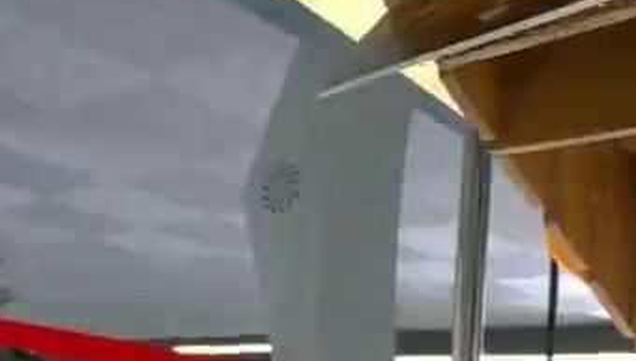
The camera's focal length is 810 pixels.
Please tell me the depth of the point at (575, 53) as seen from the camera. 17.9 cm
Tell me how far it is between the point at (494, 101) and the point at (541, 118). 1.2 cm
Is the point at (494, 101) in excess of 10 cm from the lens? yes
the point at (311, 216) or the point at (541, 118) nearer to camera the point at (541, 118)
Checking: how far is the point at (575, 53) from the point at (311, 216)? 116.3 cm
